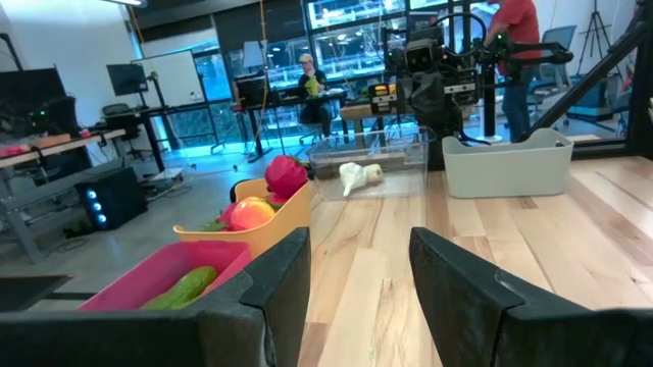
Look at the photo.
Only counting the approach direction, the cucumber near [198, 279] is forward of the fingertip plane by 23 centimeters.
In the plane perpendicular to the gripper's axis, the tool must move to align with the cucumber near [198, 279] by 16 centimeters to the left and 18 centimeters down.
